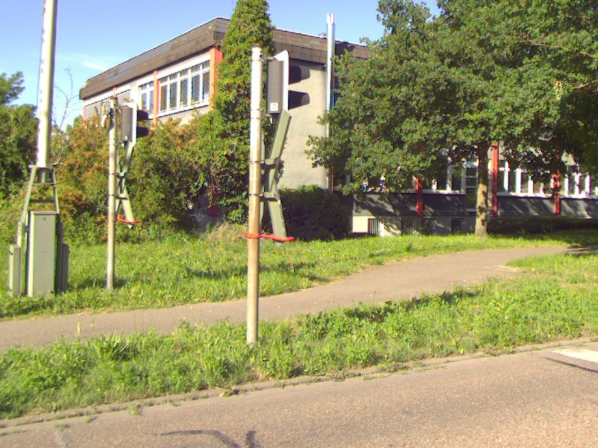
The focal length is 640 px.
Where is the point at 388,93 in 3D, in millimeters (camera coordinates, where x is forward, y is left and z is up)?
(21236, -2941, 4180)

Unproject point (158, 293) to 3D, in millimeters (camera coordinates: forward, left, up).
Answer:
(9532, 2102, -992)

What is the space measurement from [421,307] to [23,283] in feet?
18.3

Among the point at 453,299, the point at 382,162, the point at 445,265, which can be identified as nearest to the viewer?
the point at 453,299

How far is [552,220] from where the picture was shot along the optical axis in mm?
33857

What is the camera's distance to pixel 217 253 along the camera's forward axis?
14496mm

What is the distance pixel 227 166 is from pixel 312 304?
10.6 meters

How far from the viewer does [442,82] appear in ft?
66.7

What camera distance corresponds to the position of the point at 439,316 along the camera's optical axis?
313 inches

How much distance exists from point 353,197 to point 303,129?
14.1 ft

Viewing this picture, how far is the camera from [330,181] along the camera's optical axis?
30.5m

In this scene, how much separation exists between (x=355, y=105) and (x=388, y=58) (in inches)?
75.8

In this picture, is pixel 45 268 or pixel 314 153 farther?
pixel 314 153

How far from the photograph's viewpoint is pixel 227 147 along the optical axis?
1795cm

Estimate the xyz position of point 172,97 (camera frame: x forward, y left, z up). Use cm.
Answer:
(3509, 706, 676)

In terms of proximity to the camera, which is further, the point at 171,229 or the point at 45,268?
the point at 171,229

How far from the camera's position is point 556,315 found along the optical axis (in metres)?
8.05

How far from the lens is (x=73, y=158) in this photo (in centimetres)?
2080

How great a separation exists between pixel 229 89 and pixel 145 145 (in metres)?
2.86

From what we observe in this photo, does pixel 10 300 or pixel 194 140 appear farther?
pixel 194 140

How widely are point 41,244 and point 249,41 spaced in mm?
4746

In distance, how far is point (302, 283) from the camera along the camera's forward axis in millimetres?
11509

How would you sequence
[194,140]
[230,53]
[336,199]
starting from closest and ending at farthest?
[194,140] < [230,53] < [336,199]
